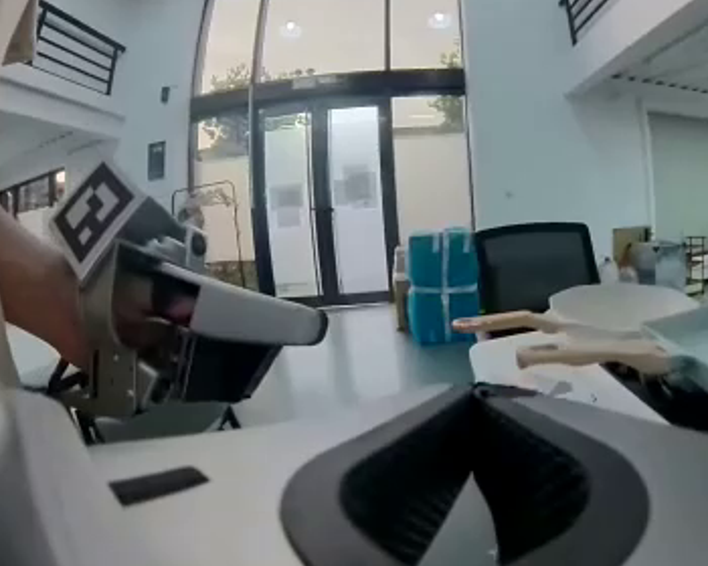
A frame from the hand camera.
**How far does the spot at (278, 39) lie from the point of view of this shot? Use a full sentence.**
The distance from the camera to the spot at (278, 39) is 10.9 ft.

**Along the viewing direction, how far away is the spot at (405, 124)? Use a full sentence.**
Along the camera's viewing axis, the spot at (405, 124) is 10.6 ft out.

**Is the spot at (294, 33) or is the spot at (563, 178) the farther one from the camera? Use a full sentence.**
Given the spot at (294, 33) and the spot at (563, 178), the farther one from the lens is the spot at (294, 33).

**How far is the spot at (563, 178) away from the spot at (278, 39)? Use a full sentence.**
The straight-line distance between the spot at (563, 178) and the spot at (278, 39) is 13.0 ft.

